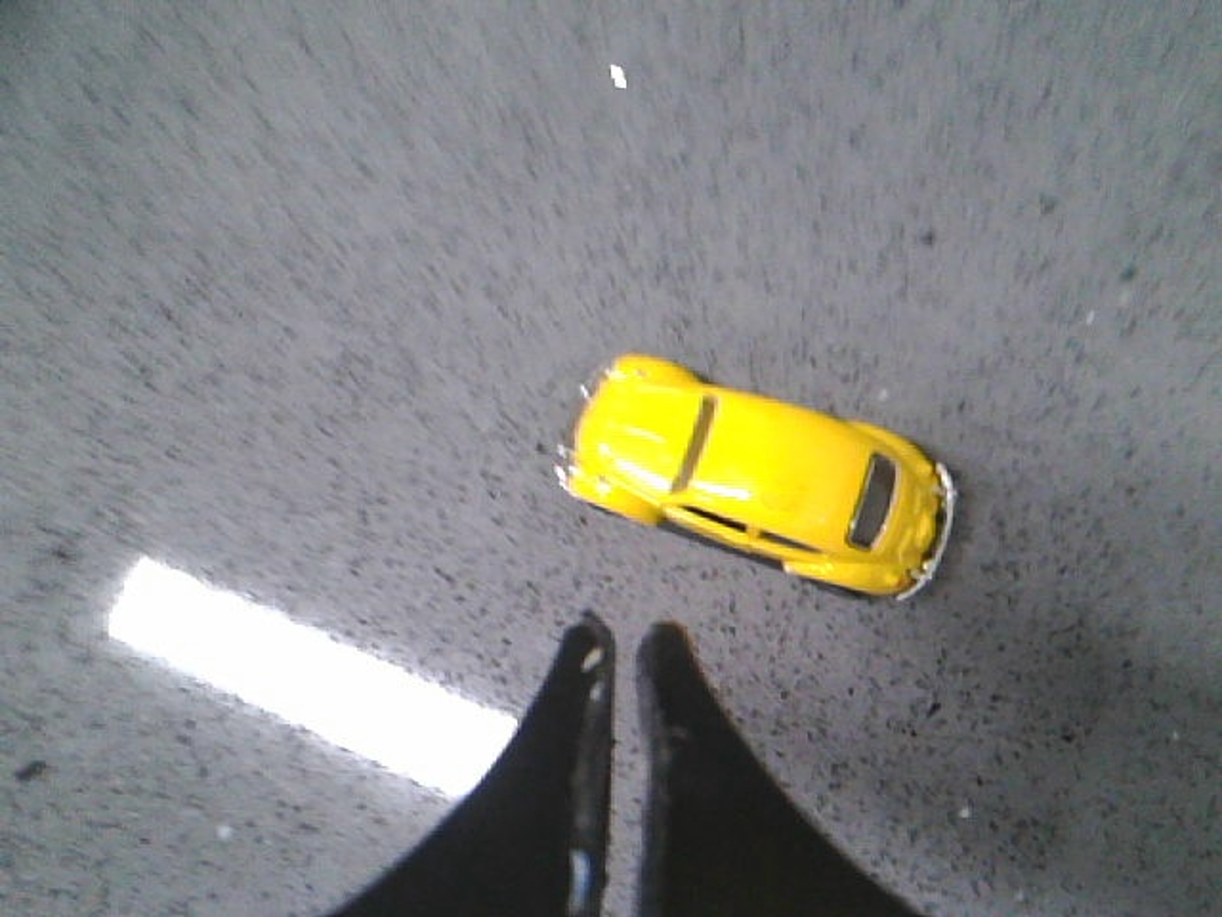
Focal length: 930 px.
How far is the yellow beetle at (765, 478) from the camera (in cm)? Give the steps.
Actual size: about 11.0 cm
Edge pixels: (577, 419), (948, 536)
Apparent size = sqrt((948 - 577)^2 + (536 - 419)^2) = 389 px
Depth = focal length * actual size / apparent size = 930 * 11.0 / 389 = 26.3 cm
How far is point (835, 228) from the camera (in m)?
0.300
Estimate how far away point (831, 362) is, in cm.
29.1
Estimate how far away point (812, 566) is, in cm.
25.4
